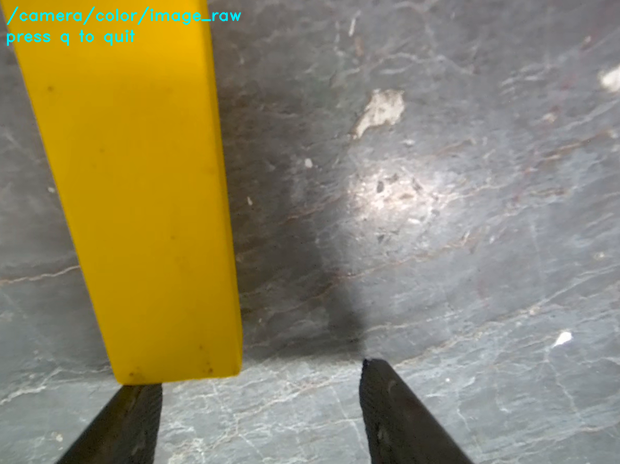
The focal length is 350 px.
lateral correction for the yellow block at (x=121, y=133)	Left.
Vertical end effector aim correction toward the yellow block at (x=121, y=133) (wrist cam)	Up.
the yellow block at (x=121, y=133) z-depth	6.0 cm.
